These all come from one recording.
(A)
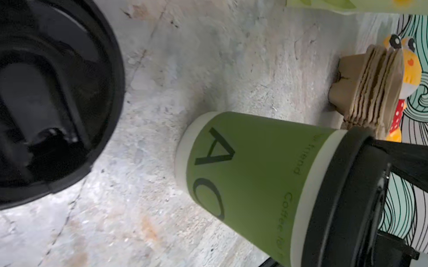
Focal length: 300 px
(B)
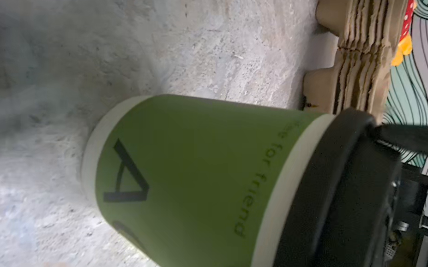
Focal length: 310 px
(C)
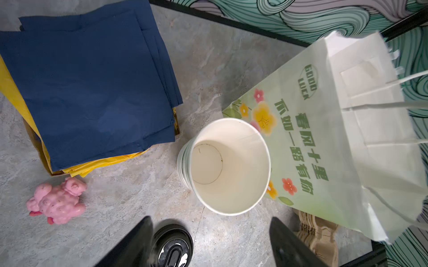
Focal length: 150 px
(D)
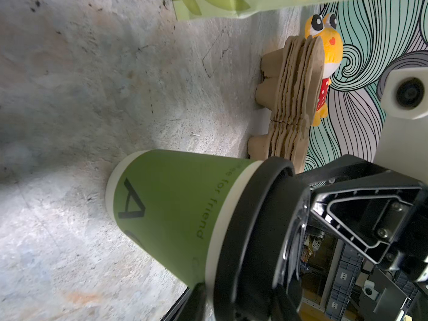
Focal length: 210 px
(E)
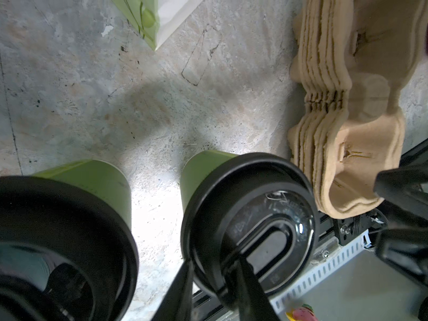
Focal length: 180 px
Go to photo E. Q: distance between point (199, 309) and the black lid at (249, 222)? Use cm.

around 22.5 cm

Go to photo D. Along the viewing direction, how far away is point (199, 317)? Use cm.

around 7.0 cm

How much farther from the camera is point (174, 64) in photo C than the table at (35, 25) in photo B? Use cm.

24.3 cm

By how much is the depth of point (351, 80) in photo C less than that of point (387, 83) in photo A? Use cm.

8.8 cm

